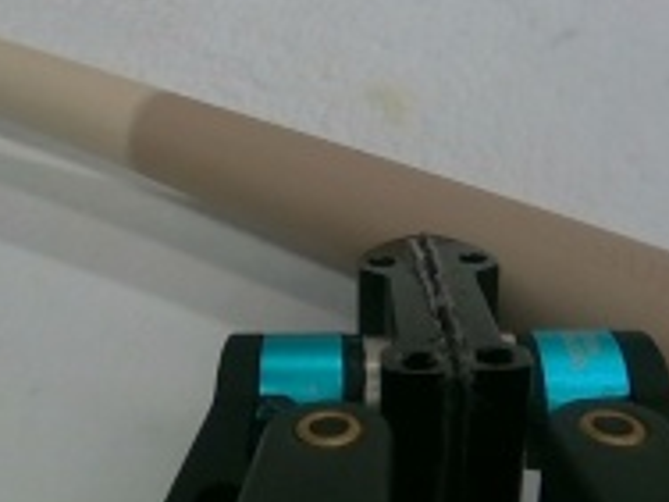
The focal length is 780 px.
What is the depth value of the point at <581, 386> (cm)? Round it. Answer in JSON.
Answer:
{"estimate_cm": 8}
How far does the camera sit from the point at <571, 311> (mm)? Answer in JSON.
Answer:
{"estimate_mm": 95}
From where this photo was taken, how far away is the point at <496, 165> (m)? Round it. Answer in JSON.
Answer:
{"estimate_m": 0.13}
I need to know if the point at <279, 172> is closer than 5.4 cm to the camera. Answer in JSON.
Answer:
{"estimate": false}
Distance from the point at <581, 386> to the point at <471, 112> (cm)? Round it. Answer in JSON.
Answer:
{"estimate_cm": 7}
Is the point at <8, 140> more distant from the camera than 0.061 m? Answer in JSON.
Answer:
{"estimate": true}
